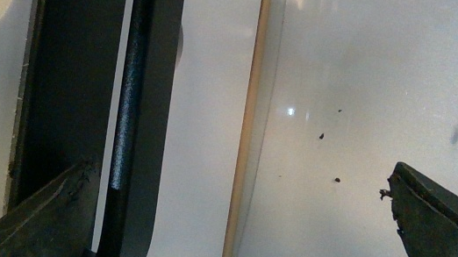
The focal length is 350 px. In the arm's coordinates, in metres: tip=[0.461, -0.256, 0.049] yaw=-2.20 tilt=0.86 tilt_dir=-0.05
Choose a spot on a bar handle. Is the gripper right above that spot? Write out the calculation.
Bar handle: at (128, 87)
Going straight down, the gripper lands at: (339, 166)
Gap right in the image: about -0.012 m
Gap up in the image: about 0.020 m
Image right, in the arm's axes = (cos(yaw), sin(yaw)) = (cos(-2.20), sin(-2.20)) = (-0.589, -0.808)
Image up, in the arm's axes = (-sin(yaw), cos(yaw)) = (0.808, -0.589)
Move = gap right * image right + gap up * image up = -0.012 * (-0.589, -0.808) + 0.020 * (0.808, -0.589) = (0.023, -0.002) m
Target = tip + move = (0.461, -0.256) + (0.023, -0.002) = (0.484, -0.258) m
Length of the move = sqrt(0.023^2 + (-0.002)^2) = 0.023 m
Lined up (within 0.02 m)? 0.023 >= 0.02, so no
